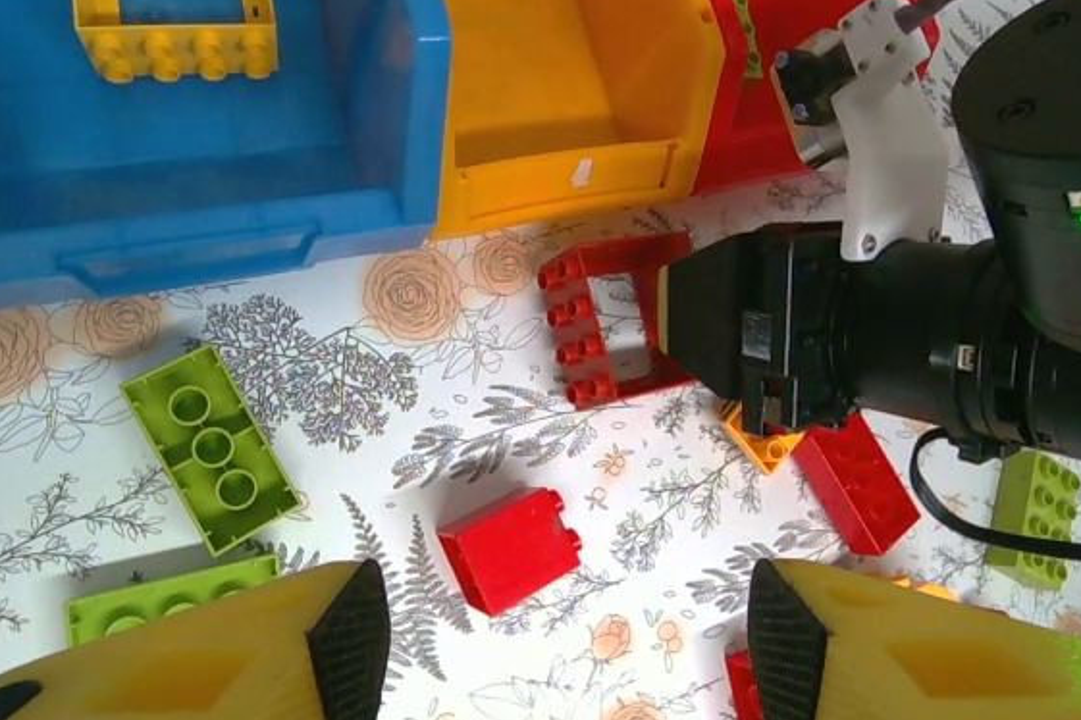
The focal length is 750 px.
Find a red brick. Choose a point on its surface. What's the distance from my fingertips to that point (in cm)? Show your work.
Where the fingertips would meet: at (568, 595), depth ≈ 9.4 cm
Red brick: at (511, 547), depth ≈ 26.6 cm
Ahead = object depth − fingertip depth = 26.6 − 9.4 = 17.2 cm
Right of the fingertips ≈ -1.7 cm
Down from the fingertips ≈ 4.6 cm
Distance = √(ahead² + right² + down²) = √(17.2² + (-1.7)² + 4.6²) = 17.9 cm
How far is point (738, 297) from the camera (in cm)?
25.6
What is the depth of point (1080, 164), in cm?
13.1
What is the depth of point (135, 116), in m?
0.279
